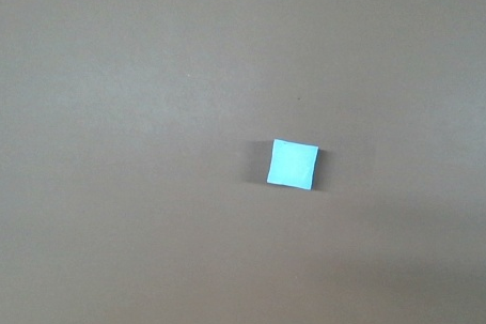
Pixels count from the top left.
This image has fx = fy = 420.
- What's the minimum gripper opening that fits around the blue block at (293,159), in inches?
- Something like 2.3 inches.
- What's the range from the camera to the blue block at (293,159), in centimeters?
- The camera is 56.5 centimeters from the blue block at (293,159).
